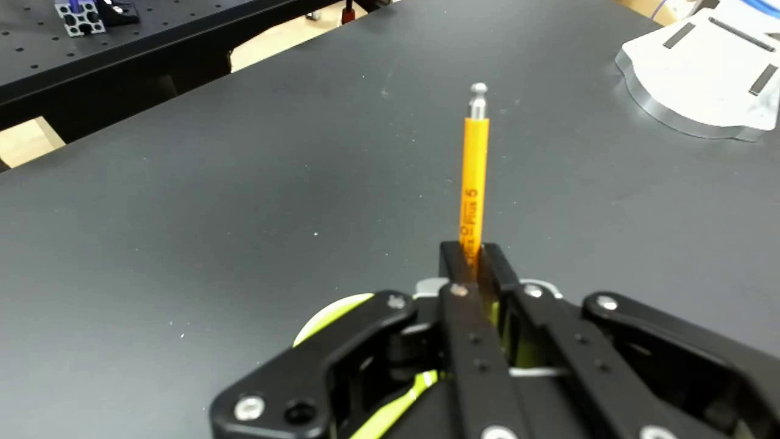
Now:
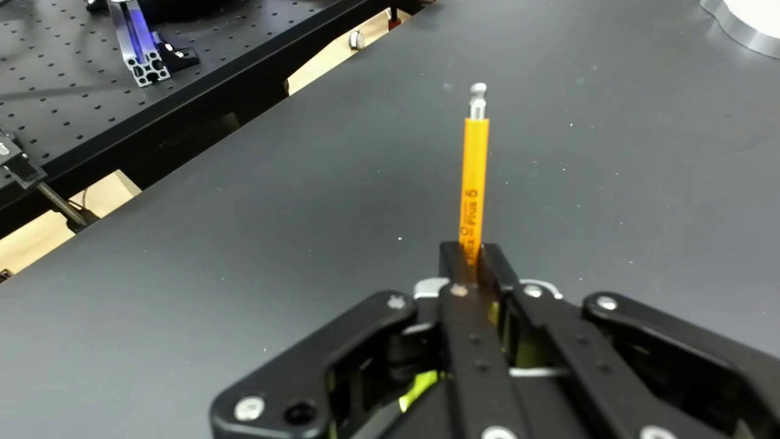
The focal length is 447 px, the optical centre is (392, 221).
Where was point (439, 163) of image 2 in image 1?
[365, 168]
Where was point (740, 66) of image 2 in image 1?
[636, 124]
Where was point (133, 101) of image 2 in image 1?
[61, 50]
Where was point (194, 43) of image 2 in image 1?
[136, 0]
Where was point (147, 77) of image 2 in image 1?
[80, 27]
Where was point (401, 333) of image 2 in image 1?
on the gripper
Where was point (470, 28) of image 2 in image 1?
[416, 40]
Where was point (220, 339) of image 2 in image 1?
[128, 309]
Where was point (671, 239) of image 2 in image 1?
[547, 266]
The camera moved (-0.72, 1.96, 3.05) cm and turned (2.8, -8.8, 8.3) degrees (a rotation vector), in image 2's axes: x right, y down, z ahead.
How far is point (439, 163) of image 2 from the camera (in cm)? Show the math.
Same point in image 1: (365, 168)
Lens distortion: small
Corrected for the turn = (365, 168) rotated by (-2.8, 8.8, -8.3) degrees = (428, 189)
Shift in y = 189 − 163 = 26 px
Pixels from centre = 189 − 221 = -32 px
Depth = (focal length × move down − pixels from centre × move ahead) ÷ shift = (447 × 1.96 − (-32) × 3.05) ÷ 26 = (876.12 − (-97.6)) ÷ 26 = 973.72 ÷ 26 = 37.5 cm
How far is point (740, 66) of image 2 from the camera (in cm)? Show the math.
Same point in image 1: (636, 124)
Lens distortion: small
Corrected for the turn = (636, 124) rotated by (-2.8, 8.8, -8.3) degrees = (713, 96)
Shift in y = 96 − 66 = 30 px
Pixels from centre = 96 − 221 = -125 px
Depth = (focal length × move down − pixels from centre × move ahead) ÷ shift = (447 × 1.96 − (-125) × 3.05) ÷ 30 = (876.12 − (-381.25)) ÷ 30 = 1257.37 ÷ 30 = 41.9 cm
